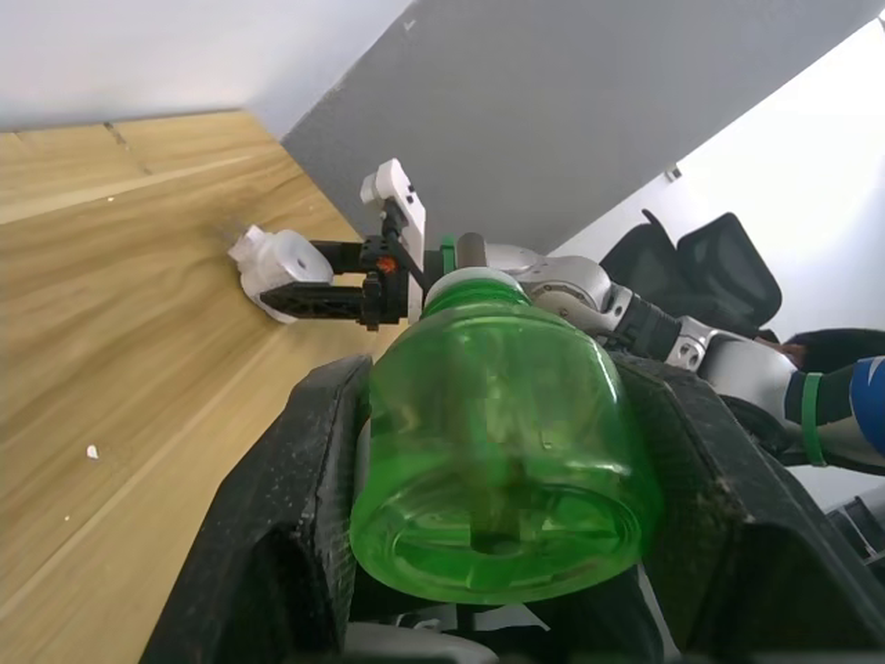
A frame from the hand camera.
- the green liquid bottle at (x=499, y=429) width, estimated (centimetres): 3.7
